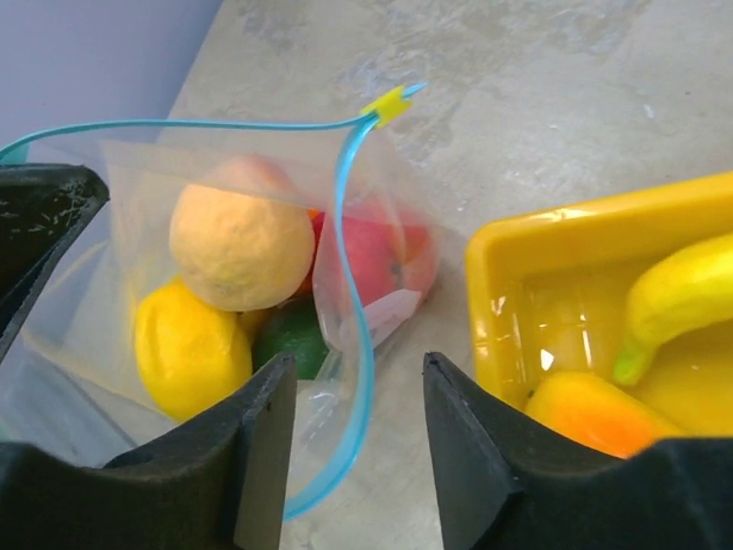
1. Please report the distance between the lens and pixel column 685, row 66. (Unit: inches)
11.7 inches.
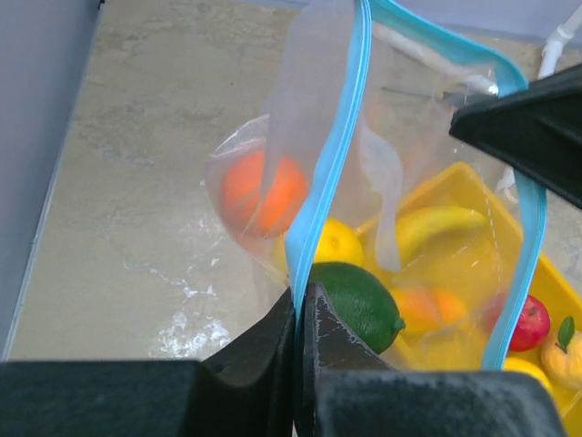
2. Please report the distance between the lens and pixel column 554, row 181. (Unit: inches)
6.1 inches.
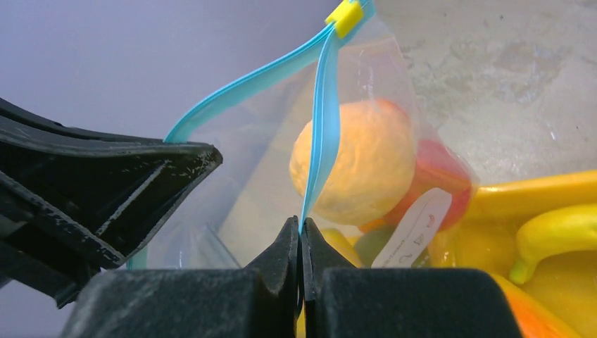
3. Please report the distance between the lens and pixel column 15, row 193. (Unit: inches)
4.8 inches.
